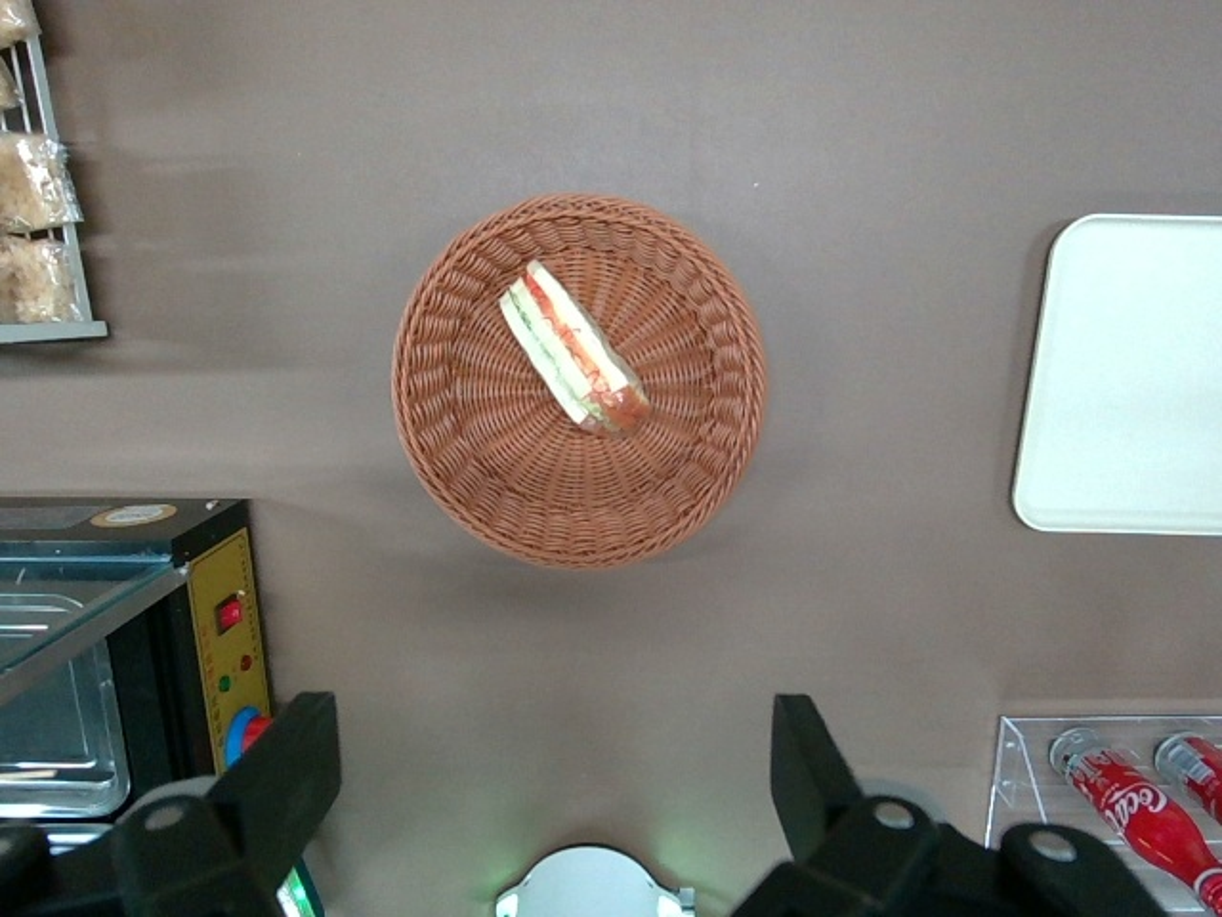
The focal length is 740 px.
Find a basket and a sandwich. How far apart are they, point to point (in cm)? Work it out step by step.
Basket: at (459, 461), depth ≈ 62.4 cm
Sandwich: at (575, 348), depth ≈ 52.3 cm
Gap in the image plane ≈ 13.0 cm
Depth gap = 62.4 - 52.3 = 10.1 cm
Straight-line distance = sqrt(gap in the image plane^2 + depth gap^2) = sqrt(13.0^2 + 10.1^2) = 16.5 cm
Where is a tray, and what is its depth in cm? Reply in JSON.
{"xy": [1129, 384], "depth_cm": 61.8}
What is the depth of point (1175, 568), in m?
0.660
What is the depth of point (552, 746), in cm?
71.6
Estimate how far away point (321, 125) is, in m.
0.586
